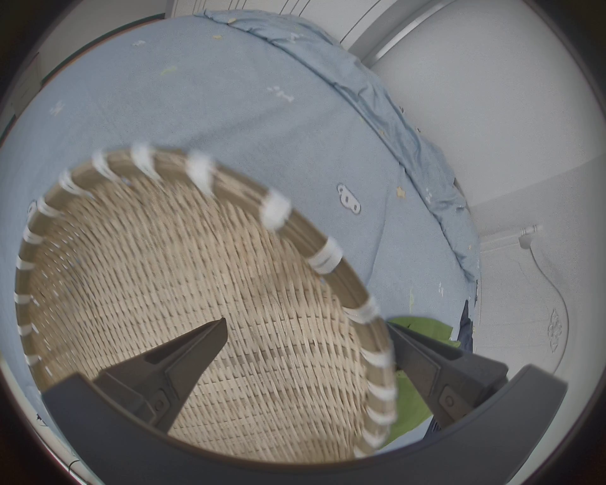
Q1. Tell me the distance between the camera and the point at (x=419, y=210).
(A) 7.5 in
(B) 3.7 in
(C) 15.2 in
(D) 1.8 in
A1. (C) 15.2 in

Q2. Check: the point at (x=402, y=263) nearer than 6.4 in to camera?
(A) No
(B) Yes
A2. (A) No

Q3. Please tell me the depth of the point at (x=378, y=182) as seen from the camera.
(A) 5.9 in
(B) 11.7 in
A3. (B) 11.7 in

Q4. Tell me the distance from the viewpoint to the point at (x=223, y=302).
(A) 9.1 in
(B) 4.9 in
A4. (B) 4.9 in

